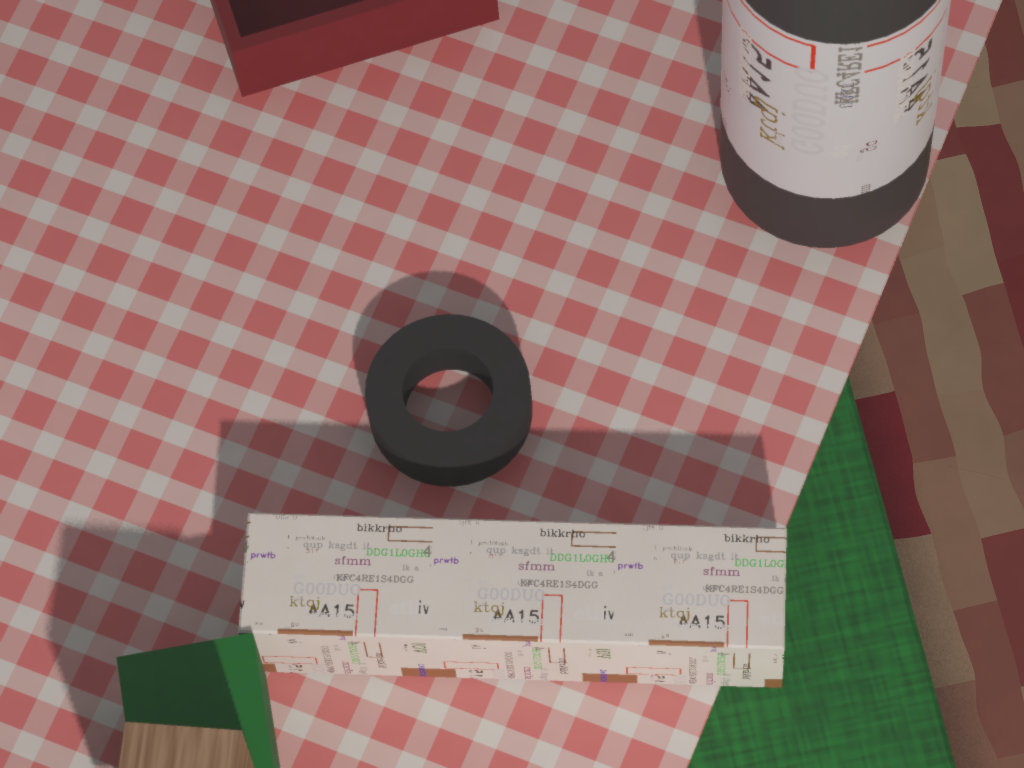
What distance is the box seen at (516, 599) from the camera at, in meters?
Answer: 1.24 m
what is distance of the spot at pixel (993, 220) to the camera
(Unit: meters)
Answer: 2.30 m
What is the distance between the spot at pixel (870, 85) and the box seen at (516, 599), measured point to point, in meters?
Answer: 0.21 m
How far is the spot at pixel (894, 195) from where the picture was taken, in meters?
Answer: 1.31 m
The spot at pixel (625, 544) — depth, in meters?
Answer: 1.25 m
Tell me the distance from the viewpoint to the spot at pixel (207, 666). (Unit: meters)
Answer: 1.23 m
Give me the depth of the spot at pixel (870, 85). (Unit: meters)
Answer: 1.23 m
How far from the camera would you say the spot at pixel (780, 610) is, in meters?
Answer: 1.24 m
